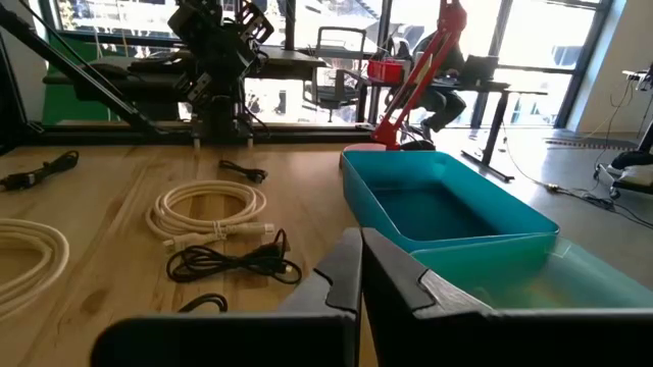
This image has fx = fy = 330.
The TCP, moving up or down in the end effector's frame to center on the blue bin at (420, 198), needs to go 6.0 inches down.
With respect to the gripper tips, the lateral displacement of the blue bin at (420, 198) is 5.1 inches to the right.
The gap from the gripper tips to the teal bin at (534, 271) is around 12.3 inches.
